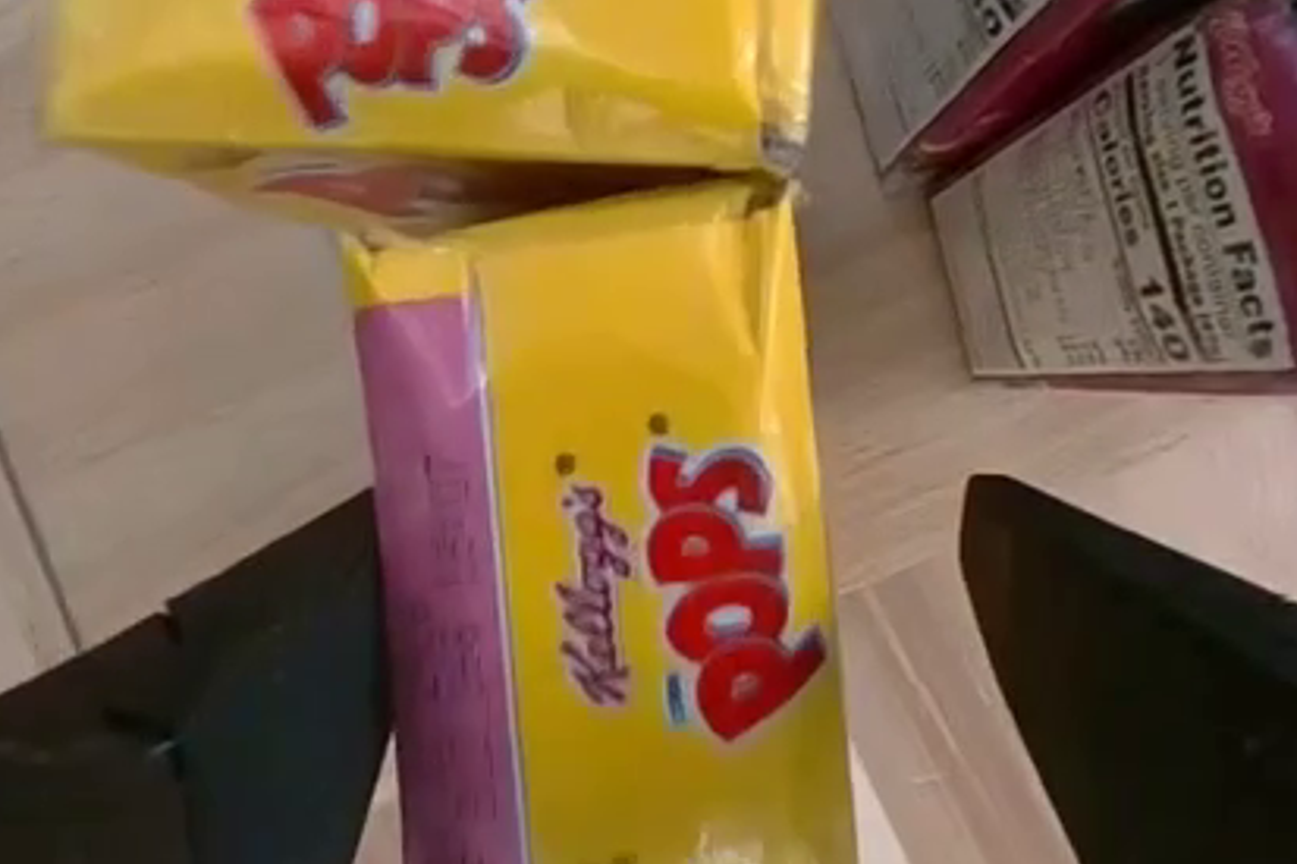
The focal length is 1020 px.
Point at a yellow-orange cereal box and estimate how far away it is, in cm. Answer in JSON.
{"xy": [610, 623], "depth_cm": 8.6}
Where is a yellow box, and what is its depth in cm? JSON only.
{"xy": [438, 7], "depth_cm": 8.8}
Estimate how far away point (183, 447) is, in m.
0.220
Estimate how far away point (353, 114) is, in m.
0.090
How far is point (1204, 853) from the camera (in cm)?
6.9
